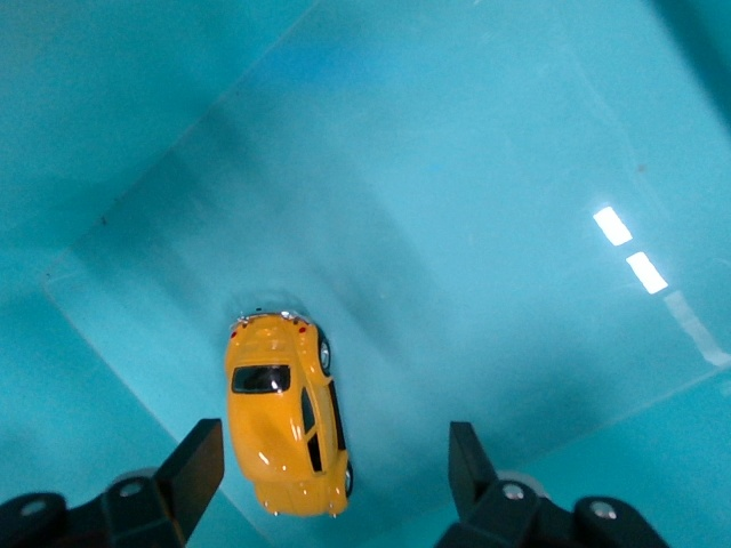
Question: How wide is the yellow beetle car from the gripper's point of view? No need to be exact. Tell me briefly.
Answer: Close to 5cm.

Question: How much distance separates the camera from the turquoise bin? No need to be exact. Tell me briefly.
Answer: Approximately 18cm.

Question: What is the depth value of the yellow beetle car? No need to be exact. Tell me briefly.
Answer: 18cm or so.

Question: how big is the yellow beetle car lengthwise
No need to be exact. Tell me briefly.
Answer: around 9cm

